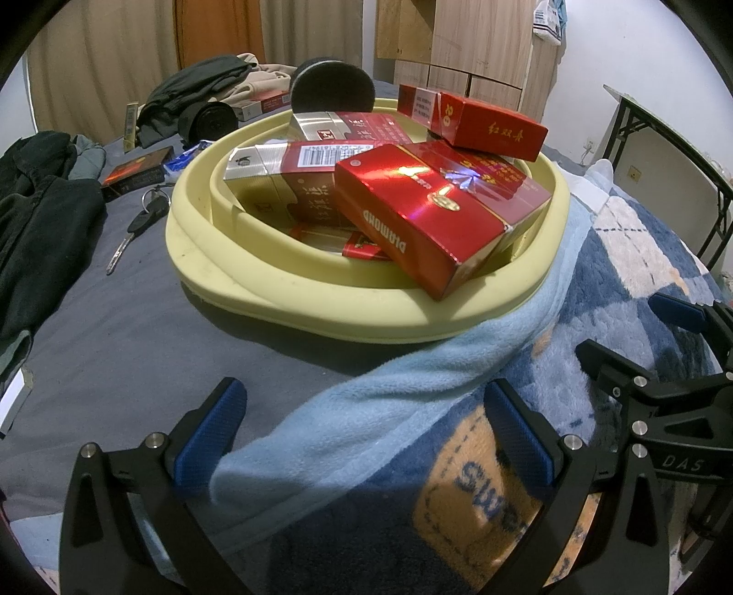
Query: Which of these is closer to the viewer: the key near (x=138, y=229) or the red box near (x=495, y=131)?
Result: the red box
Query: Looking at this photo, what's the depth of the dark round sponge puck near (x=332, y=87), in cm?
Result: approximately 15.0 centimetres
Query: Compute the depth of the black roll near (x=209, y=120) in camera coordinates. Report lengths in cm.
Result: approximately 22.1 centimetres
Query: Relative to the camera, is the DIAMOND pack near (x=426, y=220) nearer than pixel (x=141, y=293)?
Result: yes
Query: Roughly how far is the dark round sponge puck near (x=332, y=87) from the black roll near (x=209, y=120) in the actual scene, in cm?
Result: approximately 16.8 centimetres
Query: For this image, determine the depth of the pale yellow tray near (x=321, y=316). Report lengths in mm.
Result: approximately 90 millimetres
